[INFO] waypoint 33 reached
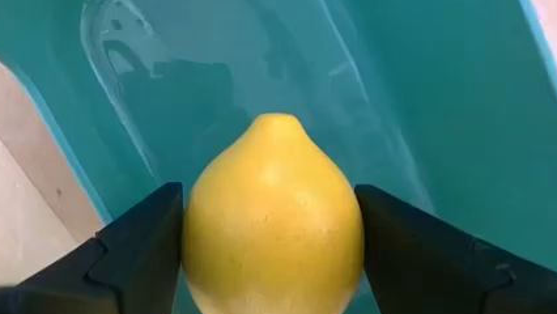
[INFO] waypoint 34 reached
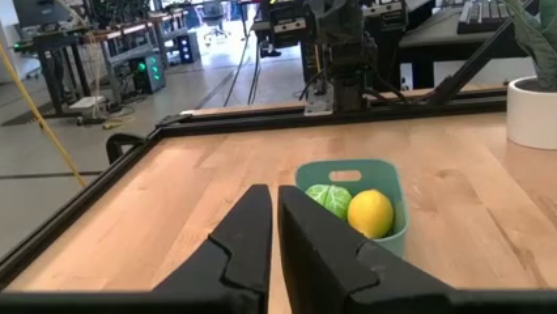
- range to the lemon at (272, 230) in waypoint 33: 0.09 m
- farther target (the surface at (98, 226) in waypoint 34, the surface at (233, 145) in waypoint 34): The surface at (233, 145) in waypoint 34
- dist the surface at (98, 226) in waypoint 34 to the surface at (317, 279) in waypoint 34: 0.51 m
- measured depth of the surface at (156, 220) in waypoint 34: 0.53 m
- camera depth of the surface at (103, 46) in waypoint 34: 4.48 m
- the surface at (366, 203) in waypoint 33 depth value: 0.10 m
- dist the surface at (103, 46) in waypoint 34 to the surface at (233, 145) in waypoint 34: 4.35 m
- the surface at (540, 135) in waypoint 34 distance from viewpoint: 0.58 m
